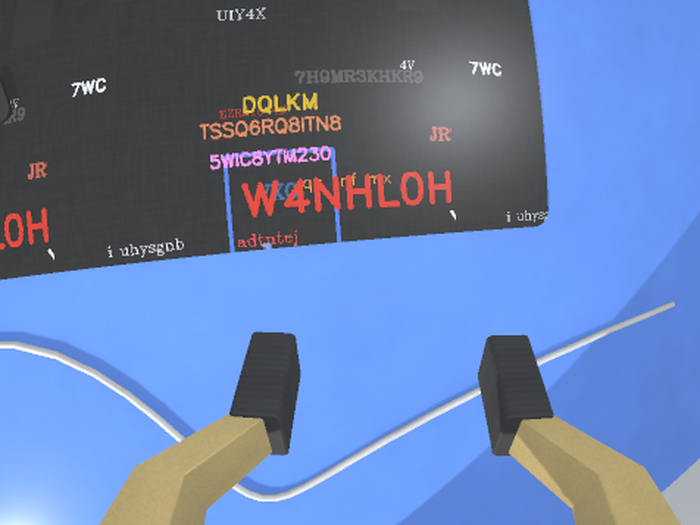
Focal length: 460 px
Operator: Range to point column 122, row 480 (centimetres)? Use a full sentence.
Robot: As far as I can tell, point column 122, row 480 is 21.3 cm from the camera.
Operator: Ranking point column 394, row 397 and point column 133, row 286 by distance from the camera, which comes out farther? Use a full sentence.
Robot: Given point column 394, row 397 and point column 133, row 286, the farther one from the lens is point column 394, row 397.
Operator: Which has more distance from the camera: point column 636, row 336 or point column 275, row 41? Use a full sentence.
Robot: Seen from the camera, of point column 275, row 41 and point column 636, row 336 the further one is point column 636, row 336.
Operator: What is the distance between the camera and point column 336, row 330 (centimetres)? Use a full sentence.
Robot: The distance from the camera to point column 336, row 330 is 22.7 cm.
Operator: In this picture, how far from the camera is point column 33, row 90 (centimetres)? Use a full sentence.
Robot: The camera is separated from point column 33, row 90 by 18.3 cm.
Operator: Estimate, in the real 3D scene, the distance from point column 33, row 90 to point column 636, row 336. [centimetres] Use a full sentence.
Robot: Between point column 33, row 90 and point column 636, row 336, the distance is 39.0 cm.
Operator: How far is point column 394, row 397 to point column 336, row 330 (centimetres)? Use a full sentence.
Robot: A string stretched from point column 394, row 397 to point column 336, row 330 would measure 5.0 cm.
